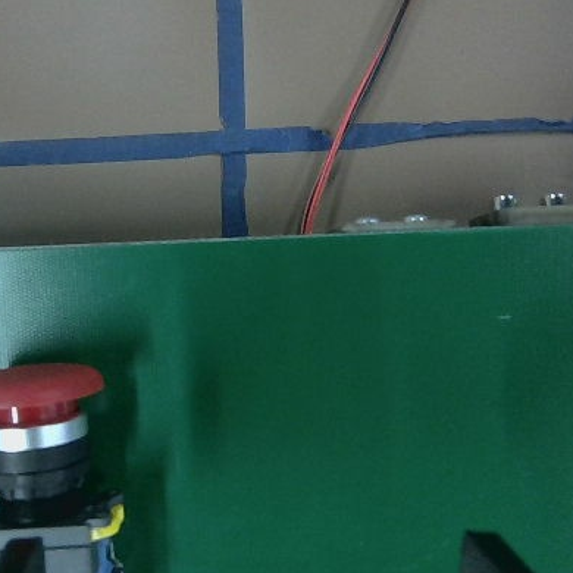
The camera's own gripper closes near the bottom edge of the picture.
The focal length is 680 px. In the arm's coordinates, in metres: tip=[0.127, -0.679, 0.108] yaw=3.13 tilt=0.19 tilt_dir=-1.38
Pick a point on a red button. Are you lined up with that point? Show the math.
Red button: at (28, 457)
Going straight down, the gripper lands at: (245, 511)
Error right in the image ≈ -0.058 m
Error up in the image ≈ 0.019 m
Image right, in the arm's axes = (cos(yaw), sin(yaw)) = (cos(3.13), sin(3.13)) = (-1.000, 0.012)
Image up, in the arm's axes = (-sin(yaw), cos(yaw)) = (-0.012, -1.000)
Move = error right × image right + error up × image up = -0.058 × (-1.000, 0.012) + 0.019 × (-0.012, -1.000) = (0.058, -0.020) m
Goal = tip + move = (0.127, -0.679) + (0.058, -0.020) = (0.185, -0.699) m
Distance to move = √(0.058² + (-0.020)²) = 0.061 m
Lined up (within 0.02 m)? 0.061 ≥ 0.02, so no
